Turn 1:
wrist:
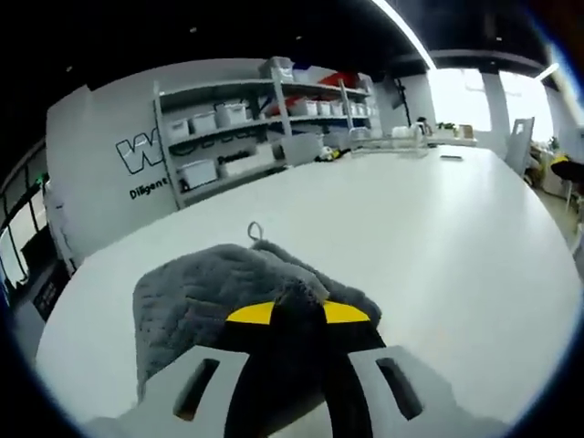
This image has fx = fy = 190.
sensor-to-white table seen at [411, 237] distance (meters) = 0.244
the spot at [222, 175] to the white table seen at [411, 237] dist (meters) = 2.367
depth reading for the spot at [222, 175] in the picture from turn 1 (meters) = 2.266
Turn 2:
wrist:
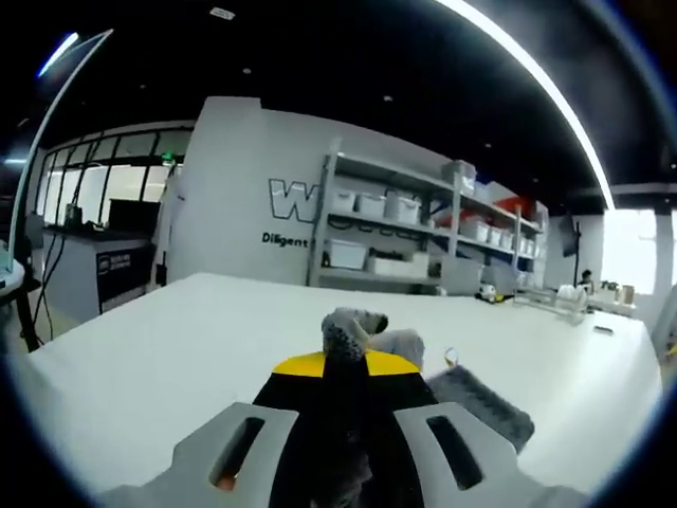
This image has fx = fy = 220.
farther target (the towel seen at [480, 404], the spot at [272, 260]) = spot at [272, 260]
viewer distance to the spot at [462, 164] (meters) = 2.464
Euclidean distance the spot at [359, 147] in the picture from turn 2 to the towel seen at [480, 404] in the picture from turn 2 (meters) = 2.989
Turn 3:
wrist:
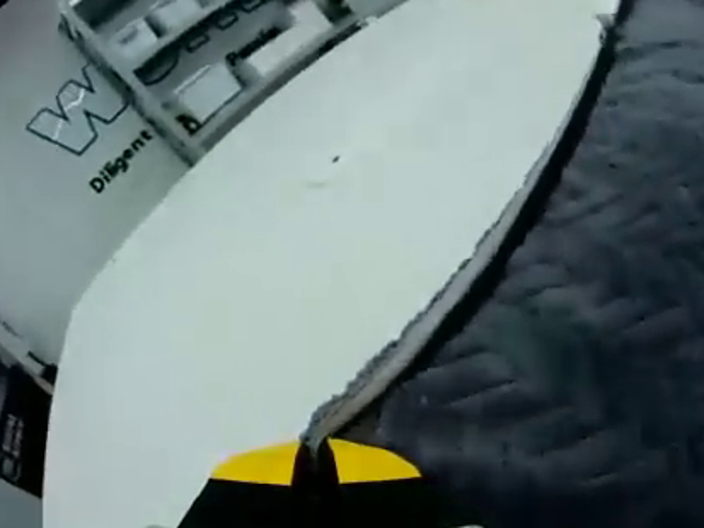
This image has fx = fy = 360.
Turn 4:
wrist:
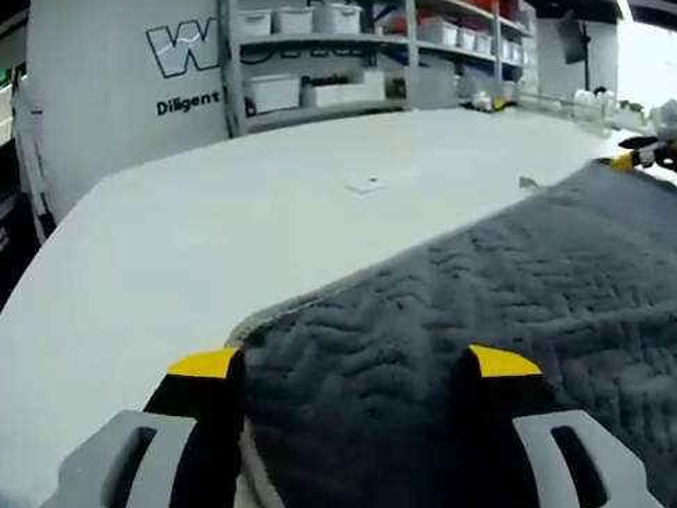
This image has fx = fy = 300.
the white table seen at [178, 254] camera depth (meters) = 0.235
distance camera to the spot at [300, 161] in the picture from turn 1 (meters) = 2.196
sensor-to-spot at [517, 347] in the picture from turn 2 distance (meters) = 0.408
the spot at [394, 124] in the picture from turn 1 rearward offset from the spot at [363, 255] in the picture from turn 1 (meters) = 4.268
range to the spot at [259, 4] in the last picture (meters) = 1.770
